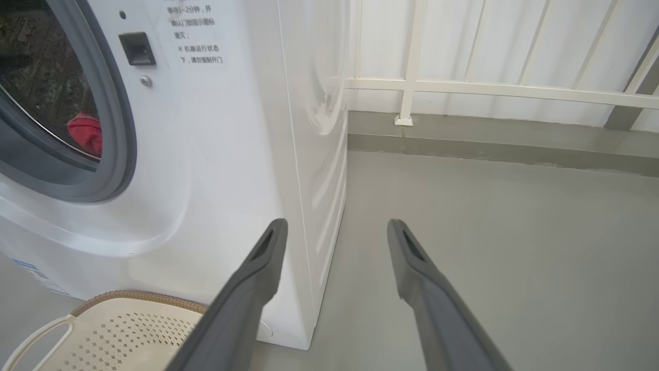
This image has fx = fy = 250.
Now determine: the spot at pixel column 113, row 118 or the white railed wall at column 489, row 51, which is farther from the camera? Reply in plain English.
Probably the white railed wall at column 489, row 51.
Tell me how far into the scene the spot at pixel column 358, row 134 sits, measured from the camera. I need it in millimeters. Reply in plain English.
Maybe 1062mm.
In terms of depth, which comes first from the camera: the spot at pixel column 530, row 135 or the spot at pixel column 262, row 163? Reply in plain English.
That's the spot at pixel column 262, row 163.
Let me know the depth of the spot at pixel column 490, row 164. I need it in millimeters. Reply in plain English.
Roughly 978mm from the viewpoint.
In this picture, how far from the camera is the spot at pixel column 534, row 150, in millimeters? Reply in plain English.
Approximately 934mm.
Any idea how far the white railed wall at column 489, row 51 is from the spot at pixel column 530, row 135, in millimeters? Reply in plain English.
Estimated: 377mm.
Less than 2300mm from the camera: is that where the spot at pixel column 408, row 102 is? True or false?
true
